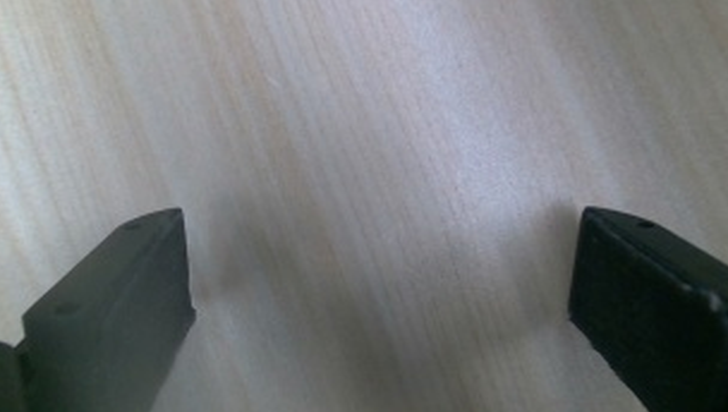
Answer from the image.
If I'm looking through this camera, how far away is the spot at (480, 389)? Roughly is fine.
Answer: Around 11 cm.
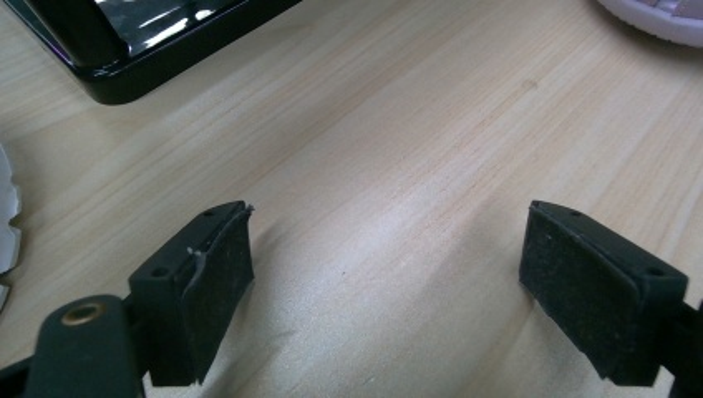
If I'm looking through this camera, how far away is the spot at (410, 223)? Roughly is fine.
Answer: Around 11 cm.
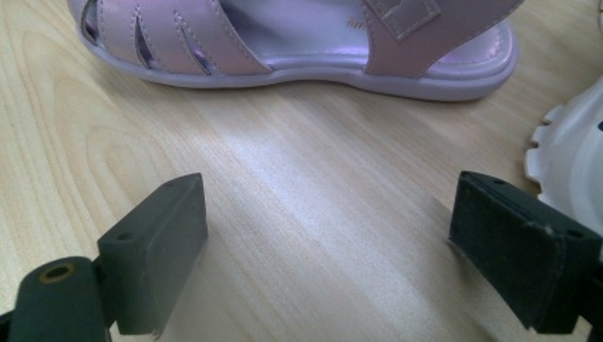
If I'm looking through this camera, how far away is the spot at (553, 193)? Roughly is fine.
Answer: Around 9 cm.
